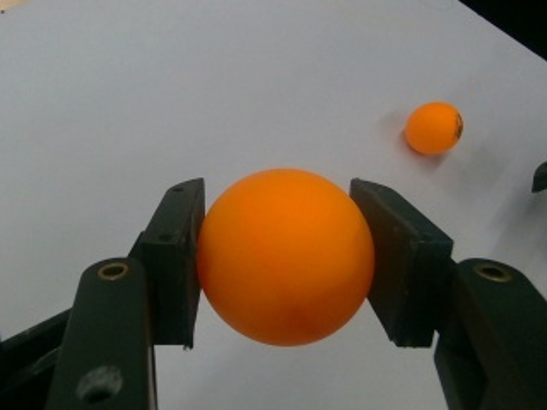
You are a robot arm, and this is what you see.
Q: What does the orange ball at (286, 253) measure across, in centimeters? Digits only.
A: 4.2
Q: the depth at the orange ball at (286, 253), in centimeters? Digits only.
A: 8.0
